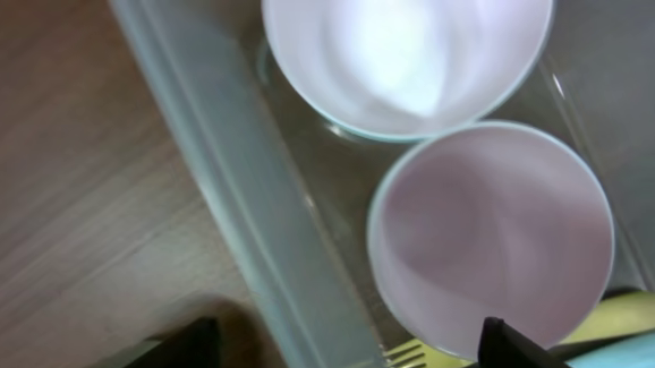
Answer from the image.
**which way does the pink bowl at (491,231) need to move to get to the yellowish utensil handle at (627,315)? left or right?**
right

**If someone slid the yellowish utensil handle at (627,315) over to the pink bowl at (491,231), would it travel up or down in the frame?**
up

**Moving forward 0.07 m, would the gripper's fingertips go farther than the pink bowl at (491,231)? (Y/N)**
N

